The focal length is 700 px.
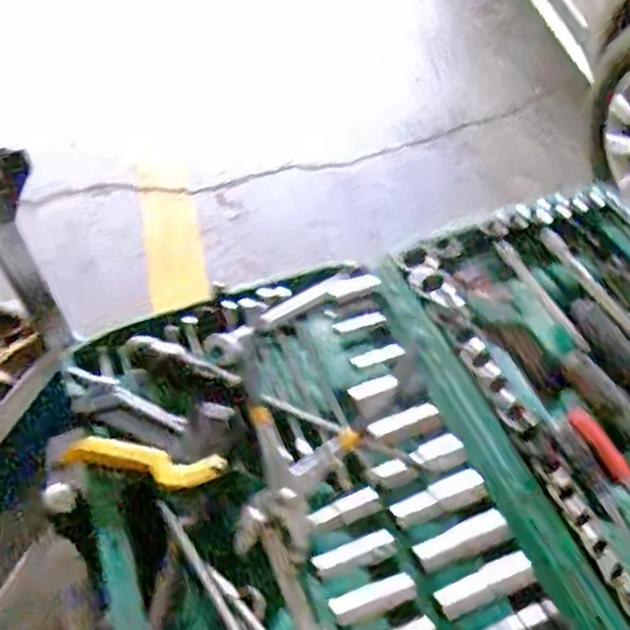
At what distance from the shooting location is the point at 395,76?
199.7 centimetres

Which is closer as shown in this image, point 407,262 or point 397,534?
point 397,534

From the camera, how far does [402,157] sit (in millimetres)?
2014

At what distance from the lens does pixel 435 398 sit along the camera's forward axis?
2.054 feet

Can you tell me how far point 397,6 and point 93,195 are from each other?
1.038 m

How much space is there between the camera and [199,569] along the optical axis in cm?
53.5

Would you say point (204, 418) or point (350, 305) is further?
point (350, 305)

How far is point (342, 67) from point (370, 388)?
1395mm

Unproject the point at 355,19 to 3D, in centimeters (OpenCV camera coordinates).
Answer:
(10.6, -78.3, 181.8)

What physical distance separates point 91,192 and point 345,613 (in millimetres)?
1681

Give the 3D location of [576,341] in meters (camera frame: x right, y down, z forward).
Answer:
(0.244, 0.025, 0.642)

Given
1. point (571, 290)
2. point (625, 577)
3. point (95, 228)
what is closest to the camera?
point (625, 577)

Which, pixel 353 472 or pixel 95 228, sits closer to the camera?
pixel 353 472

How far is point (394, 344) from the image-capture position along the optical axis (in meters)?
0.665

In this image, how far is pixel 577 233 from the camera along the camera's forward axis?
2.446 ft

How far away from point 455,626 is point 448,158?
1705 millimetres

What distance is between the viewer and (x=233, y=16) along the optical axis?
55.14 inches

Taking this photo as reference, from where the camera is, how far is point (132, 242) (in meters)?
1.849

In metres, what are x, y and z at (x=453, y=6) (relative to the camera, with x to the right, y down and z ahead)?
(0.445, -0.995, 2.200)

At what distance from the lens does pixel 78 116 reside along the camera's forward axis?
1.630 metres

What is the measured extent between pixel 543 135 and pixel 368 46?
2.324ft

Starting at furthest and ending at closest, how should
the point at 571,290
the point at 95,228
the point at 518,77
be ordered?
the point at 518,77 → the point at 95,228 → the point at 571,290

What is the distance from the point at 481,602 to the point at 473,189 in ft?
5.389
